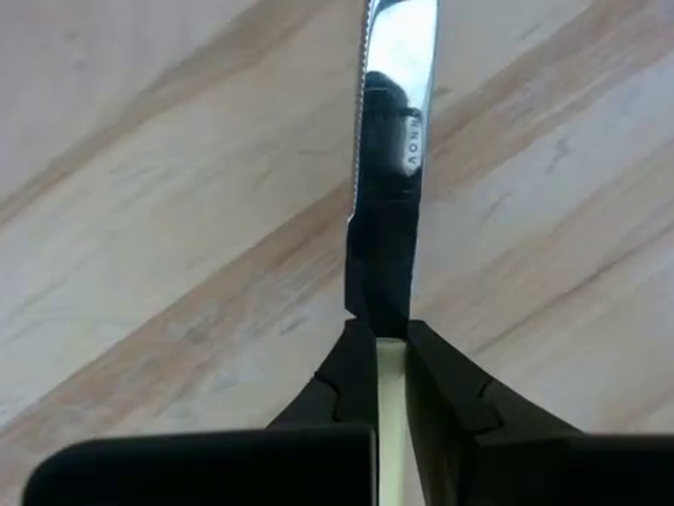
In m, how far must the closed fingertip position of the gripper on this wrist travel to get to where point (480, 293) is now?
0.04

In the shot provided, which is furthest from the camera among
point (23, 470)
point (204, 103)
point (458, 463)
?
point (23, 470)

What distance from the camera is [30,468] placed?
0.425 ft

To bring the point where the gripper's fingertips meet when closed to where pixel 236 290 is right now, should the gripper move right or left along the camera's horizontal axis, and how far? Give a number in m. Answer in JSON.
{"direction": "left", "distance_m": 0.039}

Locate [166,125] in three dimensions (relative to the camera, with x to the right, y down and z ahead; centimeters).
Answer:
(-4.0, -3.0, 10.7)

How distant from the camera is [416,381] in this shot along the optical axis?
8.2 centimetres

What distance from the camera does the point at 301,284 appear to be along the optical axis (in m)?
0.12

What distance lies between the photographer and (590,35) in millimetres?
114

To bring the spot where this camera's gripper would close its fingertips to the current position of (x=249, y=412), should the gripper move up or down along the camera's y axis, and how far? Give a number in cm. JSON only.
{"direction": "down", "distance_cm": 2.6}

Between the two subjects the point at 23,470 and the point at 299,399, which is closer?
the point at 299,399

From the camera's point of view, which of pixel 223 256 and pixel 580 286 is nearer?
pixel 223 256

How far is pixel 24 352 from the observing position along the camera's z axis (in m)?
0.12

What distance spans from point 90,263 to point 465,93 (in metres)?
0.10

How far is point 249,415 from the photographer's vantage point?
132 mm

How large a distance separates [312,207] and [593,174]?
0.263ft

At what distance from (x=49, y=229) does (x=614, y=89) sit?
0.490ft

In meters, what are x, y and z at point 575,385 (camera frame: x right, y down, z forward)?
(0.079, 0.044, 0.148)

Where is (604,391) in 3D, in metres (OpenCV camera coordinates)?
(0.091, 0.047, 0.151)

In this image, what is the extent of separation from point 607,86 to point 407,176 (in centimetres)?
6.7

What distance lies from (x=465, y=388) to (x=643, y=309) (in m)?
0.11

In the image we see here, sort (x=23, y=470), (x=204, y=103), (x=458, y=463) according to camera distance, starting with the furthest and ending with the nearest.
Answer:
1. (x=23, y=470)
2. (x=204, y=103)
3. (x=458, y=463)

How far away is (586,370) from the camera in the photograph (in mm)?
148

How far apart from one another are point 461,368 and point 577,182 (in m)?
0.08

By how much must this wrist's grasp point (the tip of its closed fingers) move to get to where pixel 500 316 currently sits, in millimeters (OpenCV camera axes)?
(36, -1, 25)

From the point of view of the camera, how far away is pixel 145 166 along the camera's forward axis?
0.11 metres

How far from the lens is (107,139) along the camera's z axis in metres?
0.11

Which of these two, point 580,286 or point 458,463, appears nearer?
point 458,463
